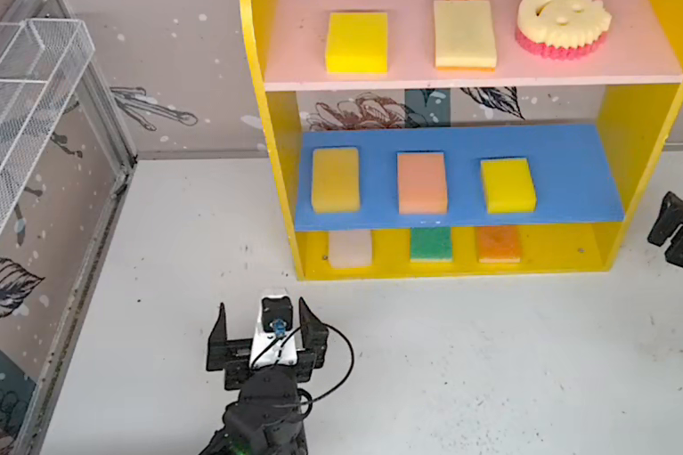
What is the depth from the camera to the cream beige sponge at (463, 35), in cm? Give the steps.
Real span: about 7.8 cm
Opposite edges: (430, 35), (496, 35)
Apparent span = 496 - 430 = 66 px
Focal length: about 650 px
Distance = focal length * real span / apparent span = 650 * 7.8 / 66 = 76.8 cm
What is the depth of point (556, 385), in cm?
93.1
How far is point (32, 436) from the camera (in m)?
0.945
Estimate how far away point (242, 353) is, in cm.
72.7
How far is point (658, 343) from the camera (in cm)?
98.2
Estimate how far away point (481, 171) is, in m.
0.990
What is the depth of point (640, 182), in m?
0.897
